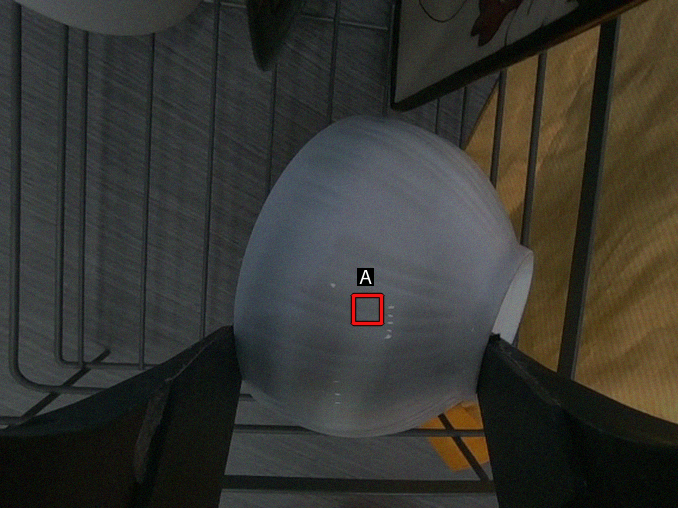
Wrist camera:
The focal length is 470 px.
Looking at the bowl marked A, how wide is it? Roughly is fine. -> 0.09m
